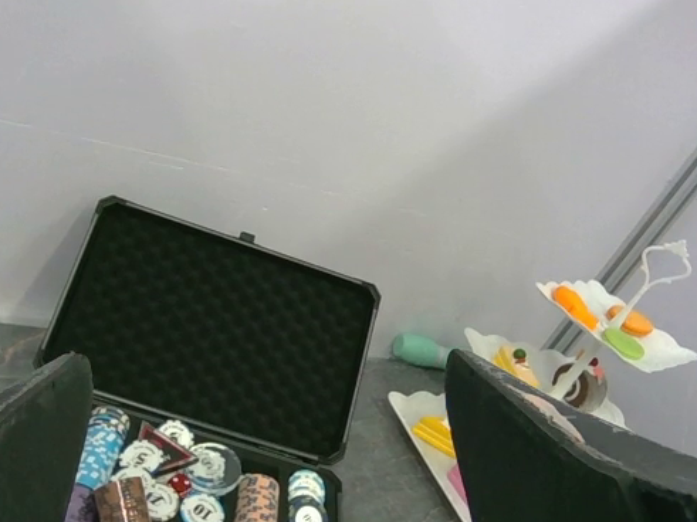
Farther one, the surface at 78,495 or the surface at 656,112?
Between the surface at 78,495 and the surface at 656,112, the greater distance from the camera belongs to the surface at 656,112.
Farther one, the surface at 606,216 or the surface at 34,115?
Between the surface at 606,216 and the surface at 34,115, the greater distance from the camera belongs to the surface at 606,216.
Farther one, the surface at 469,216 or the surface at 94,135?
Between the surface at 469,216 and the surface at 94,135, the greater distance from the camera belongs to the surface at 469,216.
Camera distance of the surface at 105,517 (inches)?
The image puts the surface at 105,517 at a depth of 18 inches.
